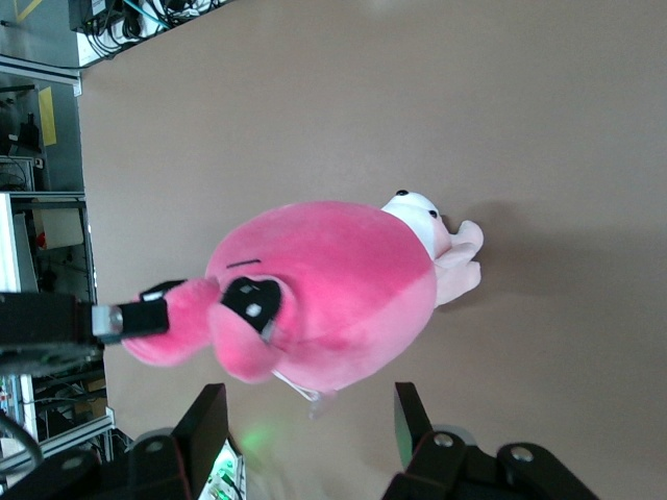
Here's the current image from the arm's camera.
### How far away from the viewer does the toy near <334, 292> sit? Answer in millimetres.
243 millimetres

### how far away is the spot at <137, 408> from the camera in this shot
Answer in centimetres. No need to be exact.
129 centimetres

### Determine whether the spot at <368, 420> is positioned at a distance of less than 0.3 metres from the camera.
nope

